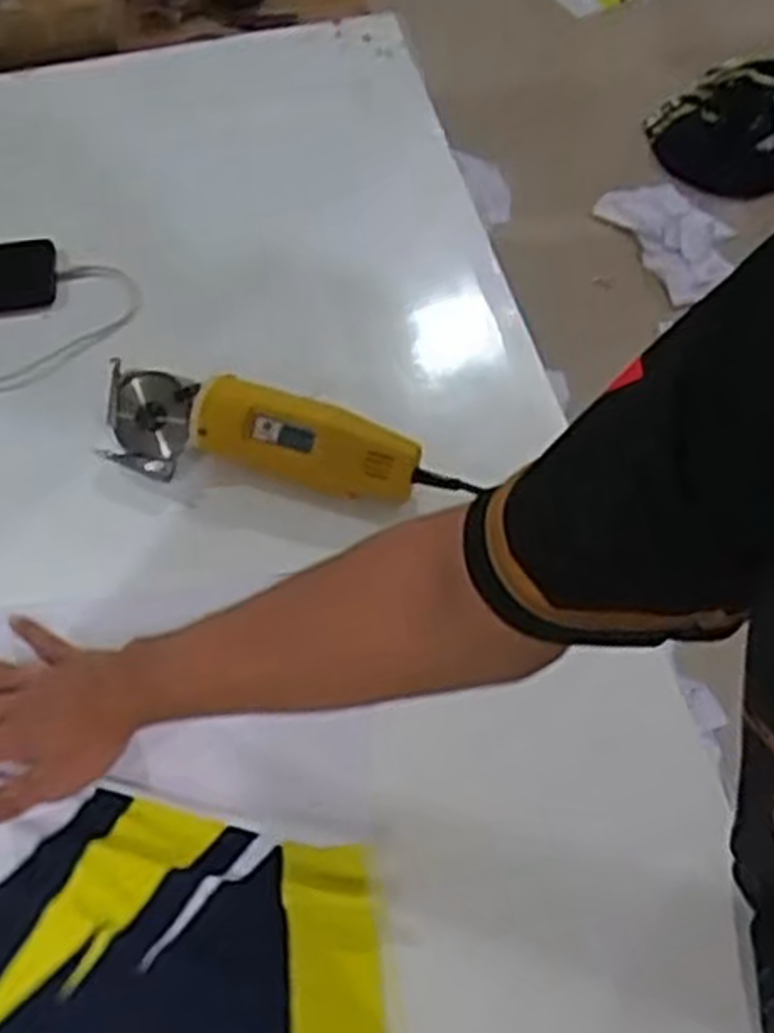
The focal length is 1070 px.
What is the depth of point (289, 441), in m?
0.785
